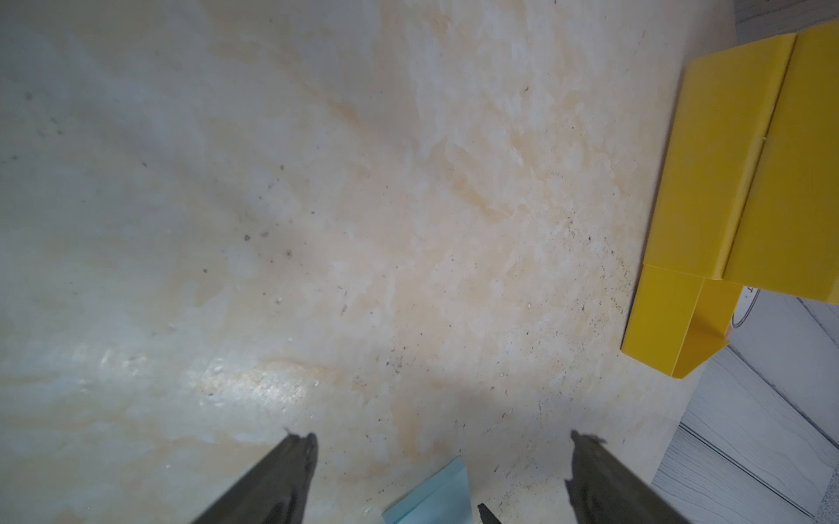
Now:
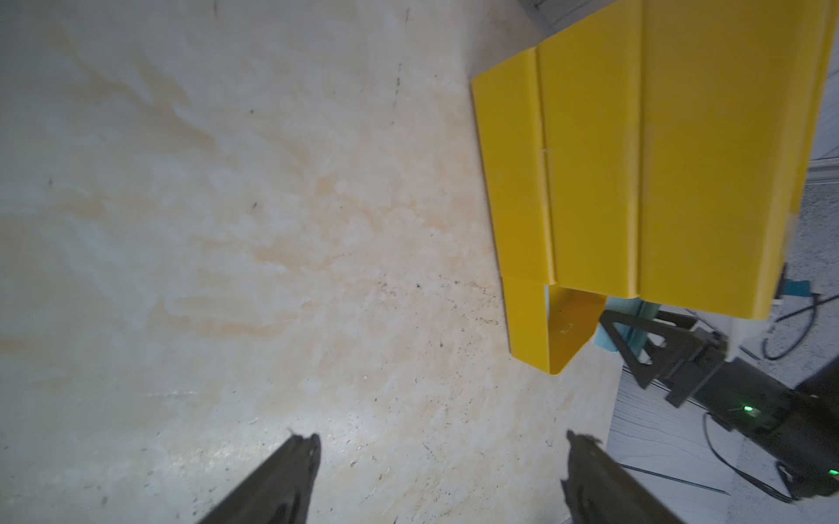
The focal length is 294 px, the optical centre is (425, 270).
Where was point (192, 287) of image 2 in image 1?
[466, 140]
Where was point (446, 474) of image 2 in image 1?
[542, 445]
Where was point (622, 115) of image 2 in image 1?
out of view
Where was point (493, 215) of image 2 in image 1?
[660, 201]
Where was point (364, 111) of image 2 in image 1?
[615, 46]
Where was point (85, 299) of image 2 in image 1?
[407, 106]
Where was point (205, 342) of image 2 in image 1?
[453, 198]
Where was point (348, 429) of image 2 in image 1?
[502, 351]
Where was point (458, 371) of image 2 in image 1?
[583, 344]
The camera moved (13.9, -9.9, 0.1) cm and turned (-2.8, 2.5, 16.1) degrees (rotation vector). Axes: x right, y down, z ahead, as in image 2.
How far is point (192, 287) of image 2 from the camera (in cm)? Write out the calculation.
Same point in image 1: (466, 140)
Lens distortion: small
Corrected for the turn = (466, 140) rotated by (2.8, -2.5, -16.1) degrees = (414, 118)
Shift in x = 414 - 192 = 222 px
Pixels from centre = 414 - 425 = -11 px
Depth = (focal length * move right - pixels from centre * move ahead) / shift = (294 * 13.9 - (-11) * 0.1) / 222 = (4086.6 - (-1.1)) / 222 = 4087.7 / 222 = 18.4 cm
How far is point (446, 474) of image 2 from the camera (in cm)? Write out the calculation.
Same point in image 1: (542, 445)
Lens distortion: small, but non-square pixels can throw off triangulation
Depth ~ 35.1 cm
